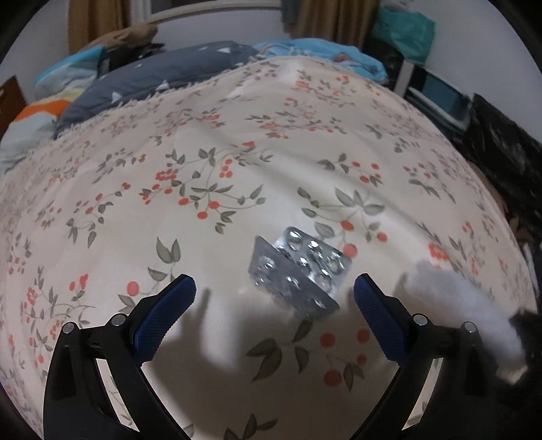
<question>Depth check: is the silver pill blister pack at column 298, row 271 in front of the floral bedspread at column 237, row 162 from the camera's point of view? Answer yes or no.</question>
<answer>yes</answer>
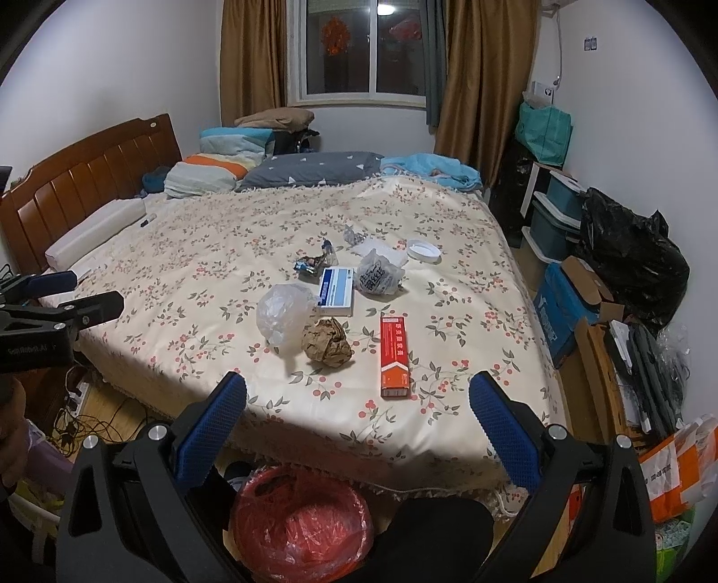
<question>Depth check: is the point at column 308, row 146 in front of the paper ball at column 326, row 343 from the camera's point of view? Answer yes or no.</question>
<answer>no</answer>
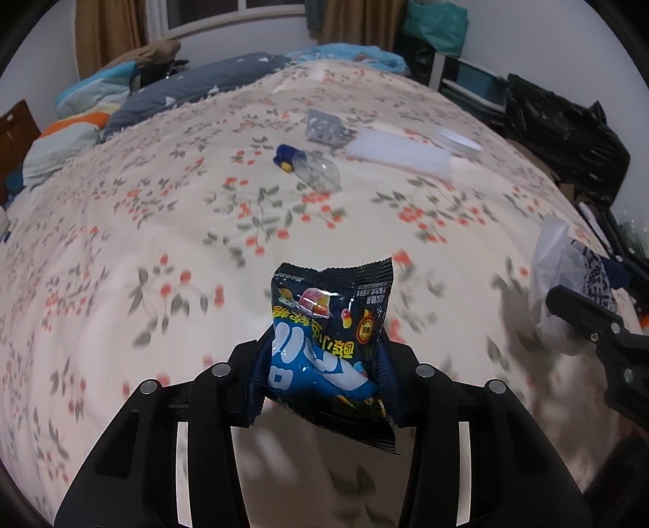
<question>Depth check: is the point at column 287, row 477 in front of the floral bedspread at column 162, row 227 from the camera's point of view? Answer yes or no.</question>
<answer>yes</answer>
